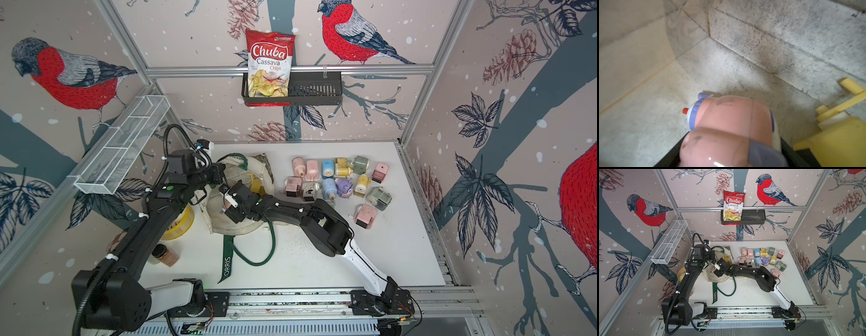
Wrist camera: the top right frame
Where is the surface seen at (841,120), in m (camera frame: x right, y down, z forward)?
(0.121, 0.039, 0.103)

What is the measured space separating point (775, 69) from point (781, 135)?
0.096 metres

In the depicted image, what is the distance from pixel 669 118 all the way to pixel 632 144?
35 mm

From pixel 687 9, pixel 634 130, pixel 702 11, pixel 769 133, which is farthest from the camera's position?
pixel 702 11

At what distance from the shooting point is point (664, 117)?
11.4 centimetres

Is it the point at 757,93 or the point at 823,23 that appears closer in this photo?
the point at 823,23

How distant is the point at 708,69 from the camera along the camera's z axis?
0.528 ft

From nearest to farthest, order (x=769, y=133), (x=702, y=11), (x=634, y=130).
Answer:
(x=769, y=133)
(x=634, y=130)
(x=702, y=11)

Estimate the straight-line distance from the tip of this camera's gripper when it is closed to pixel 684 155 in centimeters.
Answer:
4.8

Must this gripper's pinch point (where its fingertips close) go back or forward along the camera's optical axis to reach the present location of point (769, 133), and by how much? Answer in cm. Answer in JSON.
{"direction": "back", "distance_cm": 3.1}

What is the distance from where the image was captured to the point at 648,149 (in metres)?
0.100

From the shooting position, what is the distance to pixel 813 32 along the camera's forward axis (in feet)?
0.373

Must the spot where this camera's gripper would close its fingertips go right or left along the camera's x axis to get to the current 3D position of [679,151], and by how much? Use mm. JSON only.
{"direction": "left", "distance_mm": 37}

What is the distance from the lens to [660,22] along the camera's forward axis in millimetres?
95

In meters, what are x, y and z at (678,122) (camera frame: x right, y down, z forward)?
(-0.070, 0.049, 0.123)

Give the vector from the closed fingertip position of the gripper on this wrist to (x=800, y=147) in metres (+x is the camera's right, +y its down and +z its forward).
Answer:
(0.082, 0.021, 0.016)

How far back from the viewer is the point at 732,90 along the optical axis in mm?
154

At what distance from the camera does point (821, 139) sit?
97 millimetres

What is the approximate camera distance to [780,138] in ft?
0.260

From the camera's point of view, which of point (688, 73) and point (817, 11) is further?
point (688, 73)

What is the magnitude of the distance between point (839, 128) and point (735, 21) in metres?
0.175

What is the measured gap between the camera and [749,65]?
0.562ft

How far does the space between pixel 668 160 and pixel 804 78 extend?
0.185 m

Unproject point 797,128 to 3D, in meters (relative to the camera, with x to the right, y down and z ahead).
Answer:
(0.097, 0.063, 0.138)

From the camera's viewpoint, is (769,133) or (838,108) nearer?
(769,133)

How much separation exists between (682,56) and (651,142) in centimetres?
10.9

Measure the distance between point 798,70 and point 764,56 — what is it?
0.056 meters
